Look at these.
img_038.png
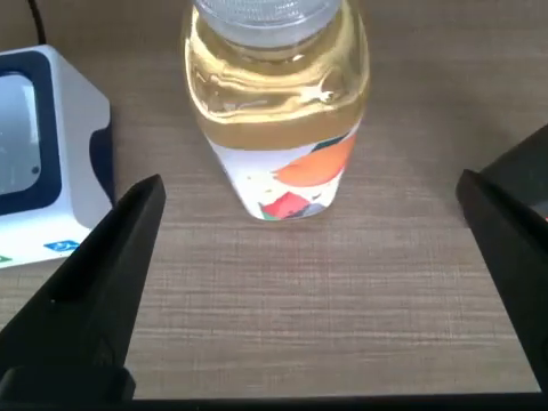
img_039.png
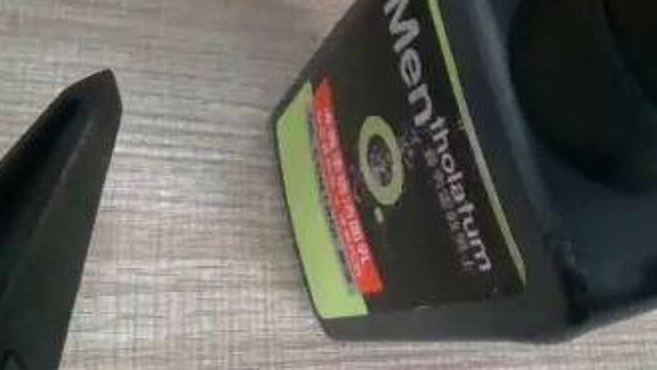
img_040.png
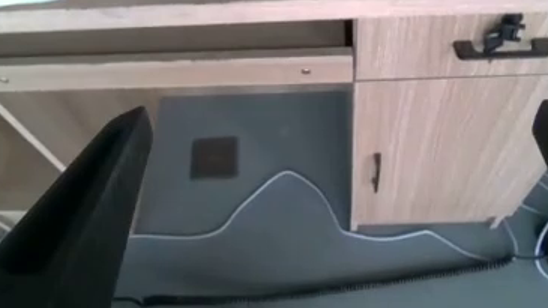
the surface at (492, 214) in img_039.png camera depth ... 0.089 metres
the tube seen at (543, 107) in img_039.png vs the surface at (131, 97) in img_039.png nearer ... the tube seen at (543, 107) in img_039.png
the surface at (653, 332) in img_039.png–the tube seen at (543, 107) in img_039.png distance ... 0.147 metres
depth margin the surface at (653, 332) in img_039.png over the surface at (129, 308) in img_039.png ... 0.046 metres
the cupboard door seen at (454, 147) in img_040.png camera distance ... 0.740 metres
